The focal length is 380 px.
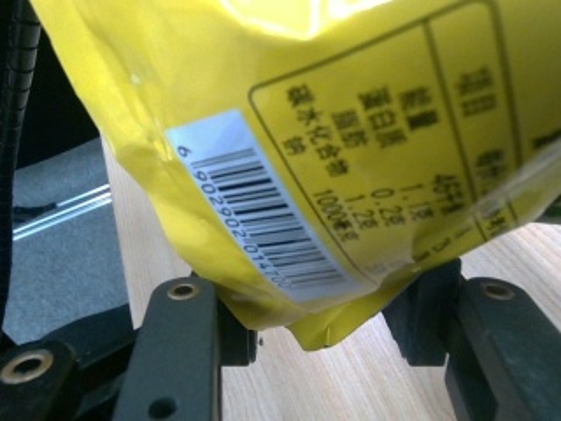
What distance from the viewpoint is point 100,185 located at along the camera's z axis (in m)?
1.230

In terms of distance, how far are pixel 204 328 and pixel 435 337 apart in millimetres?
48

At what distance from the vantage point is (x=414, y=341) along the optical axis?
0.260ft

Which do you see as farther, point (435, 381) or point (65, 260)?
point (65, 260)

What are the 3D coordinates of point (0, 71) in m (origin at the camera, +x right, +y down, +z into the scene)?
(-0.711, -0.355, 0.972)

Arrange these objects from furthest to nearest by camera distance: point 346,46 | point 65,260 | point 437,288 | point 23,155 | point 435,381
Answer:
point 23,155, point 65,260, point 435,381, point 437,288, point 346,46

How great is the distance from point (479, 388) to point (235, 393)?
0.418 ft

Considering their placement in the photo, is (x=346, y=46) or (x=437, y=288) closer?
(x=346, y=46)

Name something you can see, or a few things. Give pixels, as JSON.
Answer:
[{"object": "yellow bag", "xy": [355, 132]}]

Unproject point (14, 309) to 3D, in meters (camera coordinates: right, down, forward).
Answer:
(-0.703, 0.262, 1.013)

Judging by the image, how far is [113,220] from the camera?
3.769 ft

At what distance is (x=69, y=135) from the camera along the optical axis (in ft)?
3.846

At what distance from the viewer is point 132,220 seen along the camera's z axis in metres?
0.247

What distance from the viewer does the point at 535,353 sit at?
55 millimetres

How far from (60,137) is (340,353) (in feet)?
4.098

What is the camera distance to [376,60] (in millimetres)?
37

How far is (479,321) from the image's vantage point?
0.063 meters

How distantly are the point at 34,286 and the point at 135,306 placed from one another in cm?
104.4
